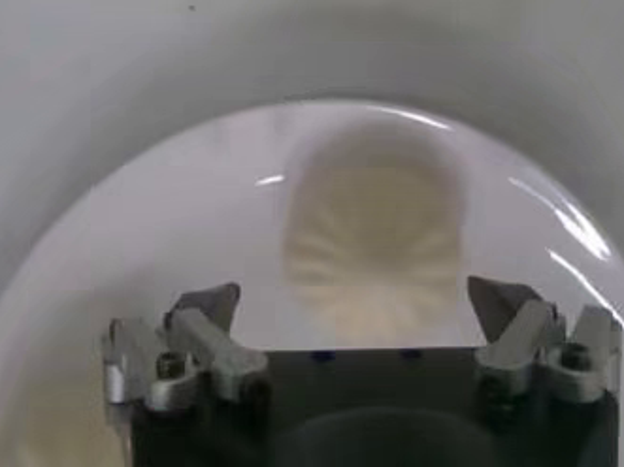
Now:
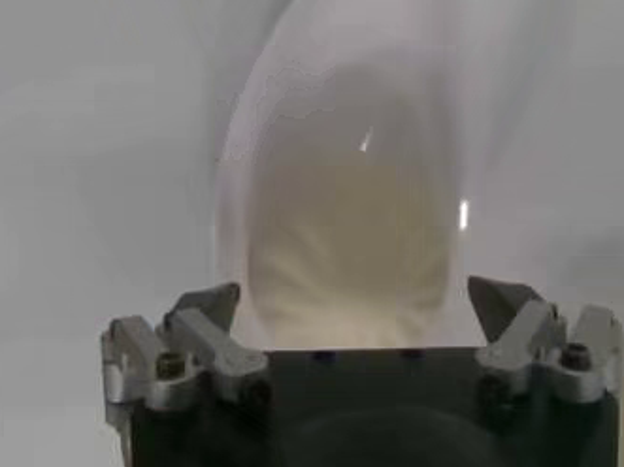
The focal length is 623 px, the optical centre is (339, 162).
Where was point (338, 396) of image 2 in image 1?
on the gripper
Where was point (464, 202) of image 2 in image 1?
hidden
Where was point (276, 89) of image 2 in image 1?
[29, 306]
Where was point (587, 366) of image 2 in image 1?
on the gripper
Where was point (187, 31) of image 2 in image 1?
out of view
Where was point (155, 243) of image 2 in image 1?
out of view
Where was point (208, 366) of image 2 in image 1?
on the gripper
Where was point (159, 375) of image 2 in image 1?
on the gripper
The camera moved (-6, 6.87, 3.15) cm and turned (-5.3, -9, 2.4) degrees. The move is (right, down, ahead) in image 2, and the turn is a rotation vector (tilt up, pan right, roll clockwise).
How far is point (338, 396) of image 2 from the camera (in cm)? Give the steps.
Match in image 1: it moves with the camera, so can't triangulate
Estimated depth ≈ 15.1 cm
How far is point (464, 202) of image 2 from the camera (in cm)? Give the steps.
Match in image 1: hidden, so can't triangulate
Estimated depth ≈ 26.4 cm
